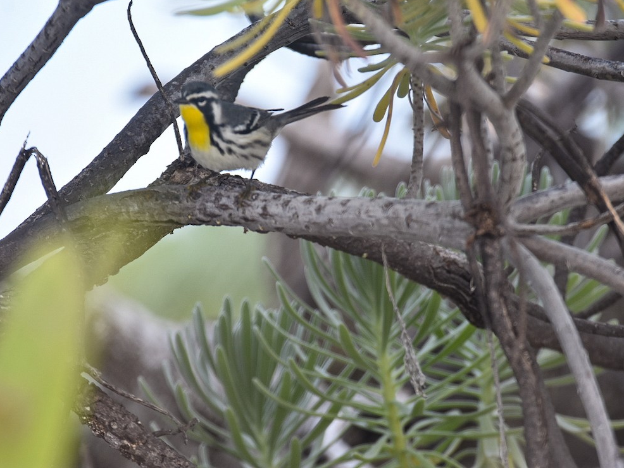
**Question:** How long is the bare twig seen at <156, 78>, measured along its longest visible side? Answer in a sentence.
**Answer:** Based on the photo, the length of the bare twig seen at <156, 78> is estimated at 11.5 cm.

